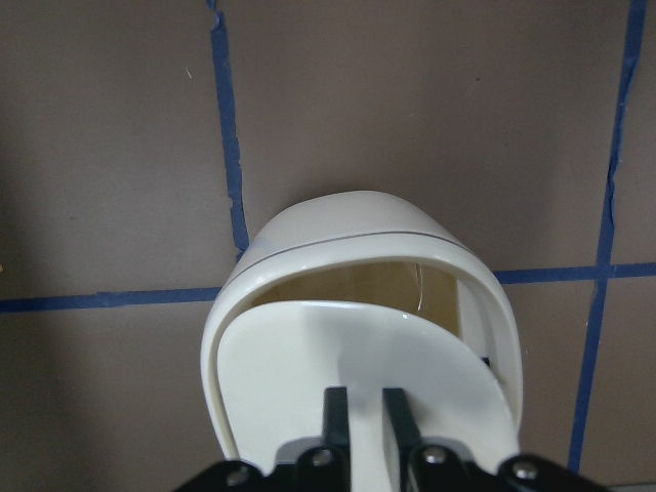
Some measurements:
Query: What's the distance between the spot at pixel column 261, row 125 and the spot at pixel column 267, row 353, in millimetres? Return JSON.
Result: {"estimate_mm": 156}
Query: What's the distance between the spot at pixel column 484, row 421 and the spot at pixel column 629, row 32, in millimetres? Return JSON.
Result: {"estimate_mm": 243}
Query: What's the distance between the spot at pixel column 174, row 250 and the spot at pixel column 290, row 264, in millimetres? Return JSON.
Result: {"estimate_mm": 160}
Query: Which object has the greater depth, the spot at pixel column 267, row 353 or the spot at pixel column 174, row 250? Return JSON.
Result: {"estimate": "spot at pixel column 174, row 250"}
